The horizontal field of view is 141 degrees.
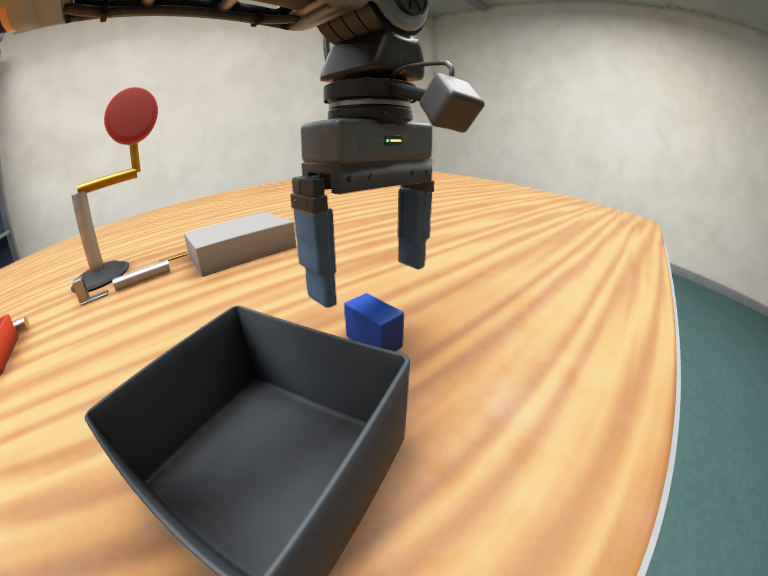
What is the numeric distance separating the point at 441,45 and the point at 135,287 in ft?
17.421

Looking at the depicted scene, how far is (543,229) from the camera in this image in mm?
680

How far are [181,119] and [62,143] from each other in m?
1.222

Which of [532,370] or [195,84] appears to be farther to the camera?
[195,84]

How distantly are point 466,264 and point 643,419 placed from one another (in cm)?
34.0

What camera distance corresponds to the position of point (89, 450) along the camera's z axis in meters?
0.147

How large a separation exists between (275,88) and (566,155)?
3.563 meters

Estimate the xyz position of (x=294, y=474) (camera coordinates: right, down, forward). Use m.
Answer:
(-0.057, 0.118, 0.168)

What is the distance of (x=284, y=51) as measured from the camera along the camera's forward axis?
2609 millimetres

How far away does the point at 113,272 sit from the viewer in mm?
438

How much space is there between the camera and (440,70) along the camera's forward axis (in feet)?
13.299

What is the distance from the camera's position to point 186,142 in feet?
7.726

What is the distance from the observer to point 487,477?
16.7cm

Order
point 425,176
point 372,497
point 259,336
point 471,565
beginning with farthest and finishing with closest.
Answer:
point 425,176
point 259,336
point 372,497
point 471,565

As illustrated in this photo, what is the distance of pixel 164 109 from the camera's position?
6.770 feet

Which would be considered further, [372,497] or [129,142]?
[129,142]

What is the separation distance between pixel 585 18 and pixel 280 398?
4715 millimetres

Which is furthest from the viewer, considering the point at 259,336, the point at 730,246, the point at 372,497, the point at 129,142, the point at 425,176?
the point at 730,246

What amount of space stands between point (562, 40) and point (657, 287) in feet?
13.815

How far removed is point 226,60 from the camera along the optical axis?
88.74 inches

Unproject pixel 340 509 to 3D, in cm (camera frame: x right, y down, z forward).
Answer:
(-1.9, 9.4, 10.9)

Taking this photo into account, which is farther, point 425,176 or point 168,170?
point 168,170

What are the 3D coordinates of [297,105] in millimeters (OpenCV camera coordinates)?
(-974, -2054, 3006)
